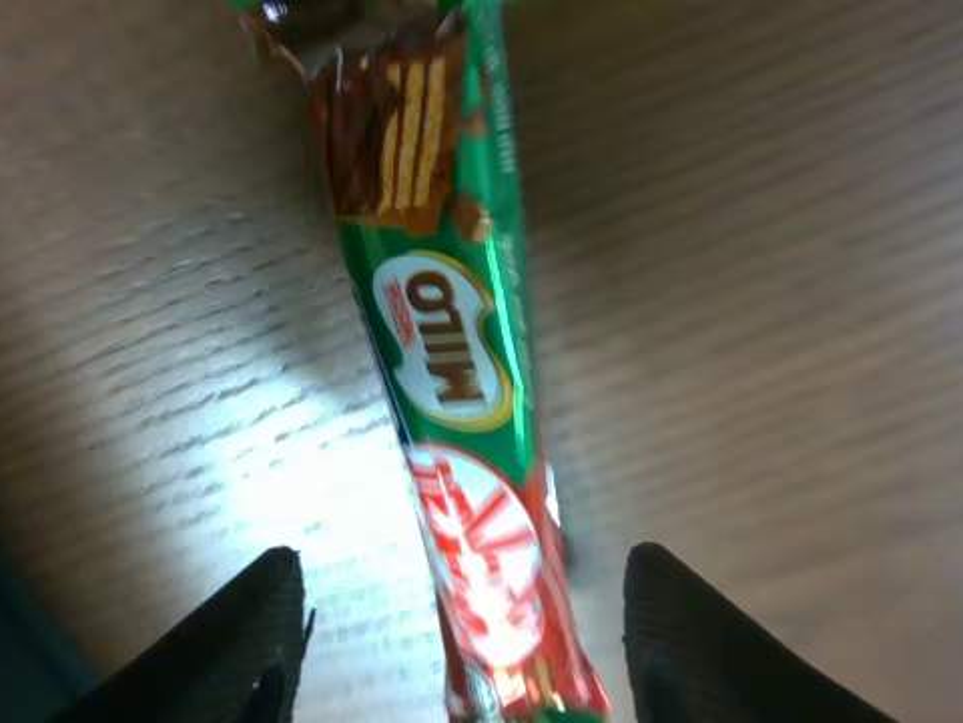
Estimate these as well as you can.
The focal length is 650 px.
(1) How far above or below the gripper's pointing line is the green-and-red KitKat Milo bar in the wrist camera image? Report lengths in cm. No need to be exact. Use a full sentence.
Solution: In the gripper frame, the vertical correction needed to align with the green-and-red KitKat Milo bar is 7 cm up.
